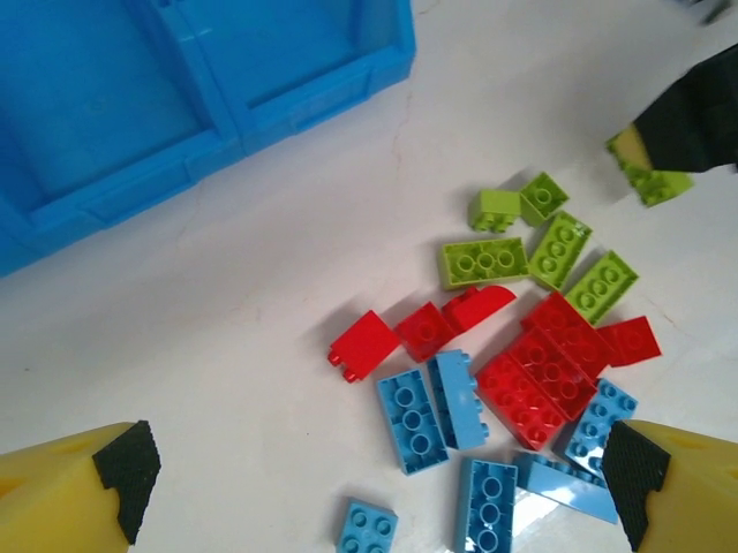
If I put my fingers on the left side of the light blue lego brick located at (421, 449), from the camera's view, are they between the light blue lego brick located at (421, 449) and the long lime green brick located at (593, 296)?
Answer: No
If the image is covered over from the top downward, is the long lime green brick located at (593, 296) hidden before the light blue lego brick located at (421, 449)?
Answer: Yes
